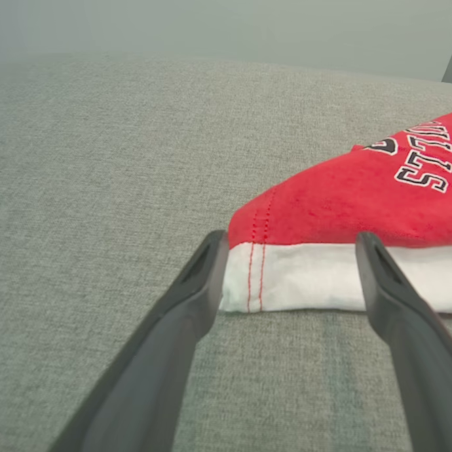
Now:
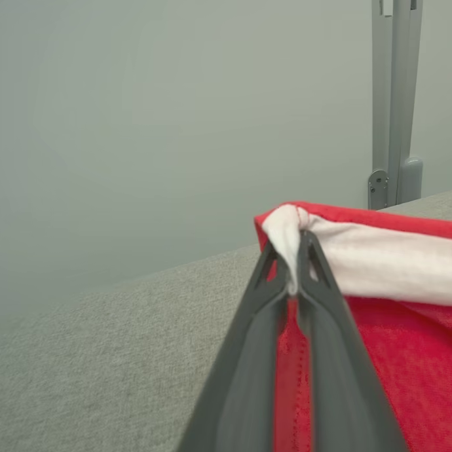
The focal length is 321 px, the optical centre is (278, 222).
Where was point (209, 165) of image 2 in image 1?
[311, 25]
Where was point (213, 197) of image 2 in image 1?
[302, 56]
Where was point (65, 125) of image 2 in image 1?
out of view
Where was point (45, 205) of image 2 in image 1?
[173, 14]
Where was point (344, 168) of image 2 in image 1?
[416, 70]
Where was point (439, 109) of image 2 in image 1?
out of view
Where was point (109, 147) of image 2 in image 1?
out of view
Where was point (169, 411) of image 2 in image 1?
[295, 89]
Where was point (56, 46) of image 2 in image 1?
out of view
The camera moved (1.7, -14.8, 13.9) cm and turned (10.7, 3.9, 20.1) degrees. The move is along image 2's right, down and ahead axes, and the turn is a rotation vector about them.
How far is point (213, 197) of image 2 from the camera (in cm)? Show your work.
Same point in image 1: (302, 56)
Lens distortion: small
With the camera's turn undone = (302, 56) rotated by (-10.7, -3.9, -20.1) degrees = (235, 130)
Shift in y = 130 - 197 = -67 px
Pixels from centre = 130 - 222 = -92 px
Depth = (focal length * move down - pixels from centre * move ahead) / shift = (321 * (-14.8) - (-92) * 13.9) / (-67) = (-4750.8 - (-1278.8)) / (-67) = -3472 / (-67) = 51.8 cm
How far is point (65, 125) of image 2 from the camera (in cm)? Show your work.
Same point in image 1: out of view, so can't triangulate
Estimated depth ~ 41.4 cm
